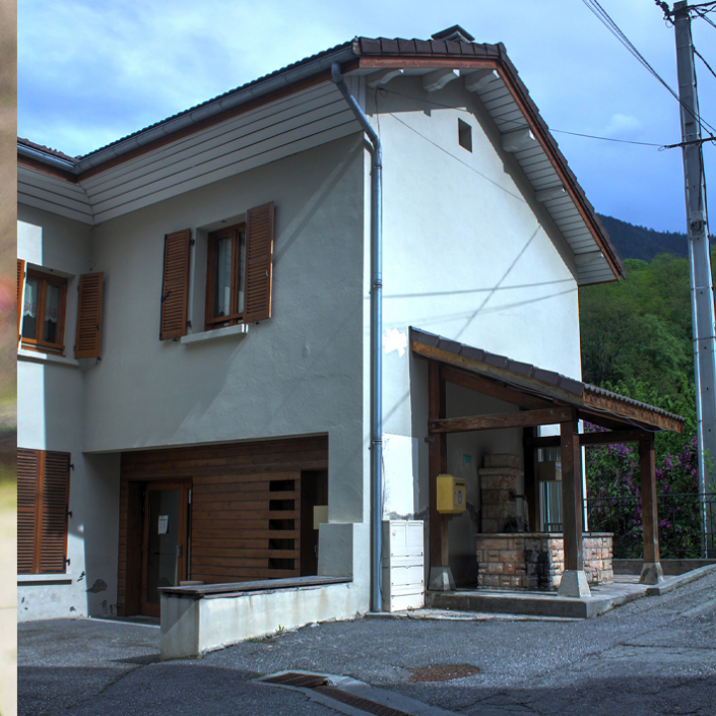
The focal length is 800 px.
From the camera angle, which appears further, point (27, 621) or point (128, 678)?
point (27, 621)

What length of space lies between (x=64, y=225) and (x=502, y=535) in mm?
7951

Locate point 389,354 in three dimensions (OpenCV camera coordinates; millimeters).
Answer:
(373, -36, 9469)

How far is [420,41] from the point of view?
31.8ft

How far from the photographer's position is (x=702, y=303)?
13.5 metres

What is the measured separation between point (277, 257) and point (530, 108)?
191 inches

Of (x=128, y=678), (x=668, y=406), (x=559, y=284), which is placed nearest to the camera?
(x=128, y=678)

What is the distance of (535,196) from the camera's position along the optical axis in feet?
44.1

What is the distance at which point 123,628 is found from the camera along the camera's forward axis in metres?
10.3

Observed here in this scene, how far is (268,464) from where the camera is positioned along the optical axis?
1065cm

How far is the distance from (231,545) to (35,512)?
284 centimetres

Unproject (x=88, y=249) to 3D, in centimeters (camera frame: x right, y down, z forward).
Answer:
(-424, -171, 1259)

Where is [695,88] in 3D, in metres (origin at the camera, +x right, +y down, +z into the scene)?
(6.13, -4.89, 14.54)

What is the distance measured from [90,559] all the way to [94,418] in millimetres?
2060

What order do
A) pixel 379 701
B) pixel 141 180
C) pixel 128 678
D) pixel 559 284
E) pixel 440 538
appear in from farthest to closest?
pixel 559 284 > pixel 141 180 > pixel 440 538 > pixel 128 678 > pixel 379 701

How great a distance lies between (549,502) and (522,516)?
1.75m

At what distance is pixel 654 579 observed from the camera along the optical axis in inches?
400

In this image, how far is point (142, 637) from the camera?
30.8 feet

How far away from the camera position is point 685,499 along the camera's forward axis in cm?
1450

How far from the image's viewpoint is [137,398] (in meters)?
11.4

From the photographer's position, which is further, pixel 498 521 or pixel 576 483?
pixel 498 521

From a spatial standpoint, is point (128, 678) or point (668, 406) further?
point (668, 406)

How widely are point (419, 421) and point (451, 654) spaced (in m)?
3.62
